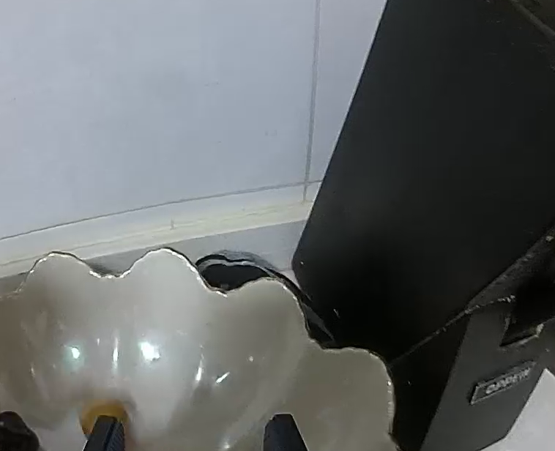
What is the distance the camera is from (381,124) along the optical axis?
0.18 meters

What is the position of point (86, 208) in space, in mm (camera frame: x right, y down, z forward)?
(-119, -13, 267)

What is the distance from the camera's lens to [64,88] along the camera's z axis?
220 millimetres

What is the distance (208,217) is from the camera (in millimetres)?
300

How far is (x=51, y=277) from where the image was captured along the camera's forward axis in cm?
22.0

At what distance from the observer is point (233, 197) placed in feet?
1.00

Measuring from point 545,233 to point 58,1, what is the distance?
0.23 meters

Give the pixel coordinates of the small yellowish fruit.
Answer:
(104, 411)

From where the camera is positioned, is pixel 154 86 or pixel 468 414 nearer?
pixel 468 414

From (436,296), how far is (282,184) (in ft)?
0.56

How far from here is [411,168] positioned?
16.6 centimetres

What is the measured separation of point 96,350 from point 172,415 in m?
0.06

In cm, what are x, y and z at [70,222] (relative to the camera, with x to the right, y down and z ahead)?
(-13.1, -0.5, 26.8)

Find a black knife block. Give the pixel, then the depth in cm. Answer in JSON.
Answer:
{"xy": [443, 167], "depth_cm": 14.8}

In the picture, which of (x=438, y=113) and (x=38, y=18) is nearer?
(x=438, y=113)

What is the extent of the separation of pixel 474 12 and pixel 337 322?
18.0 centimetres

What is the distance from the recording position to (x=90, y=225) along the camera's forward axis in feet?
0.90

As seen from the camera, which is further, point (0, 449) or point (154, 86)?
point (154, 86)

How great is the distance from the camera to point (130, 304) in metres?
0.23

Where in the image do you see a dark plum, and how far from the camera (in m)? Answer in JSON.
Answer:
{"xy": [12, 438], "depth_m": 0.175}
